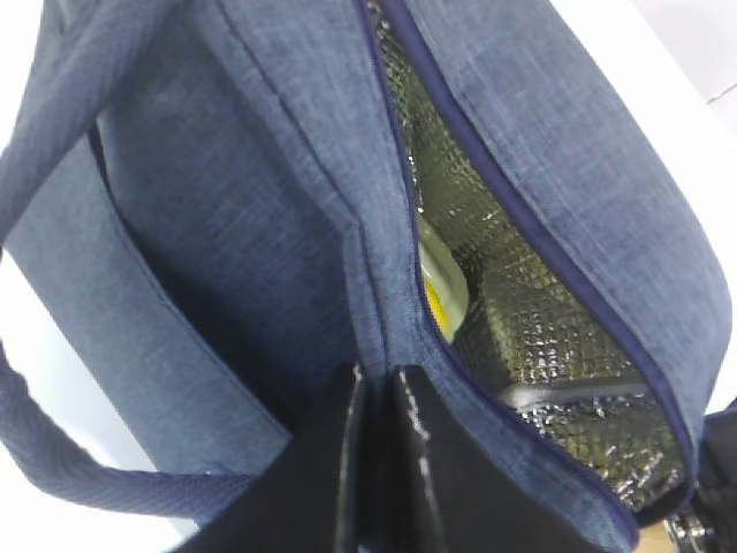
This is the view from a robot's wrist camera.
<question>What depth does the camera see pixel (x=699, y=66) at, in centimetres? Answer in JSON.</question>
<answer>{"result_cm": 57.3}</answer>
